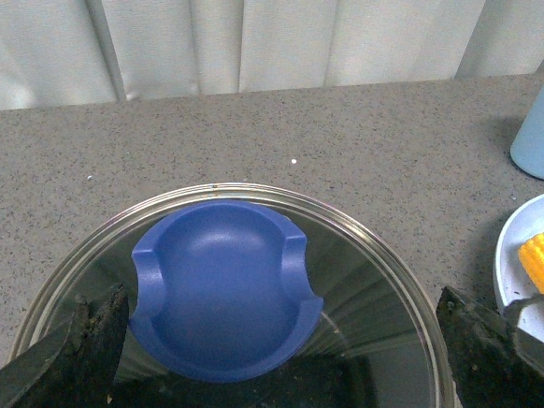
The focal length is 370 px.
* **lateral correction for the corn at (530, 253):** right
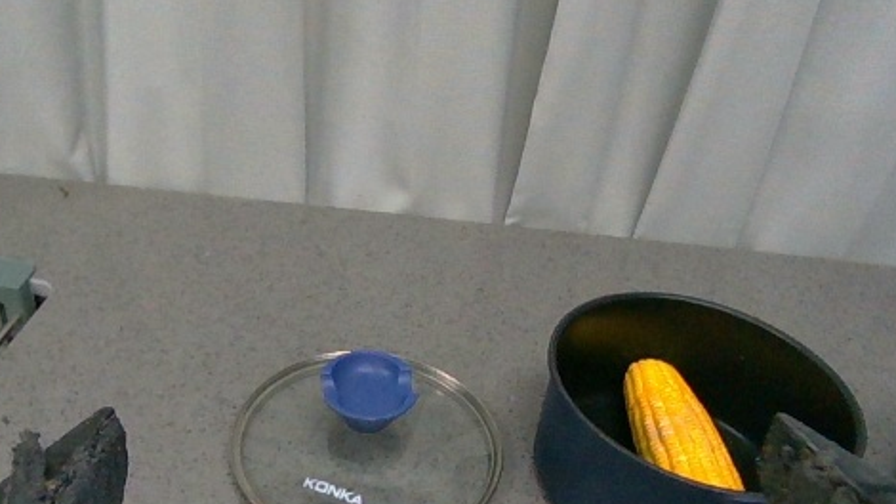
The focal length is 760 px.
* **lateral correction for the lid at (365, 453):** left
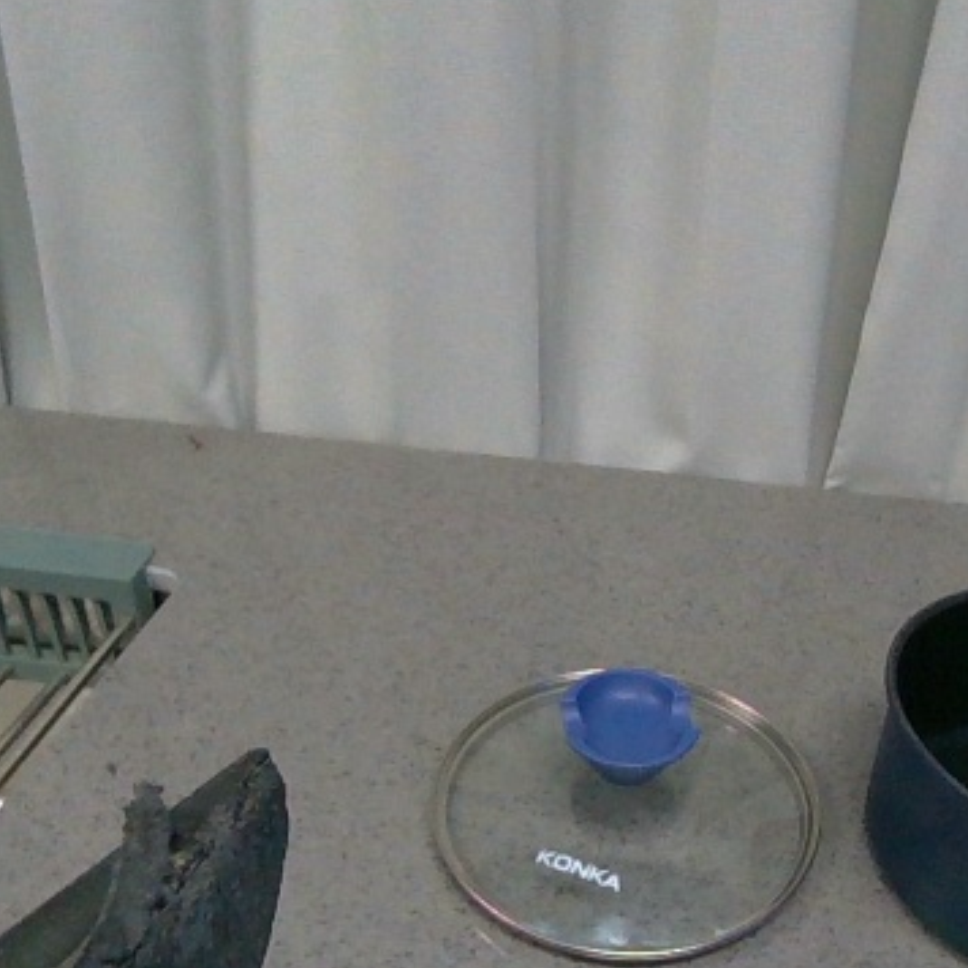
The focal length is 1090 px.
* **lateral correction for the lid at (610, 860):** left
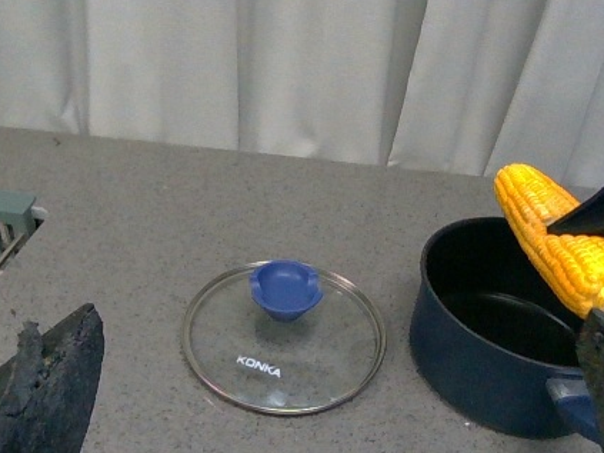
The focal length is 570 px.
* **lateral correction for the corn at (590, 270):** right
